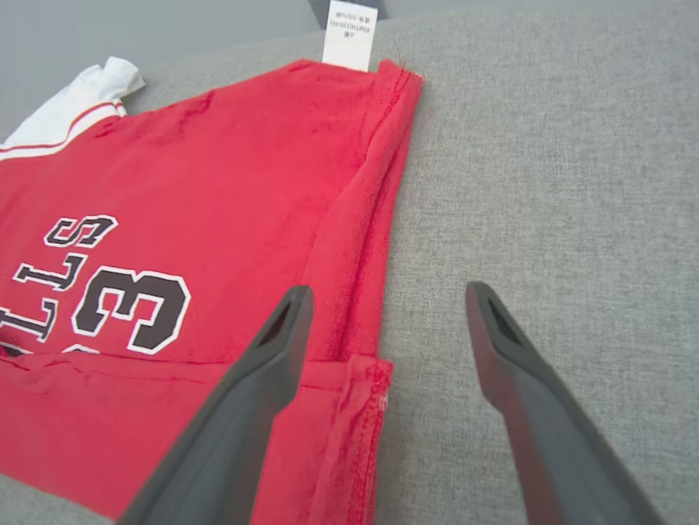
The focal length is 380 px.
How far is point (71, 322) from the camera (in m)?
0.229
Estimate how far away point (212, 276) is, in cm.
21.1
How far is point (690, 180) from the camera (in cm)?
16.6
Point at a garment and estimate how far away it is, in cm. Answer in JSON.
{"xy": [145, 222], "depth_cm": 24.3}
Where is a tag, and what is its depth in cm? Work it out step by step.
Location: (352, 19)
Opposite edges: (326, 32), (372, 39)
Size in pixels = √((372 - 326)² + (39 - 32)²) = 47 px
Actual size ≈ 2.7 cm
Depth = focal length · actual size / size in pixels = 380 · 2.7 / 47 = 21.8 cm
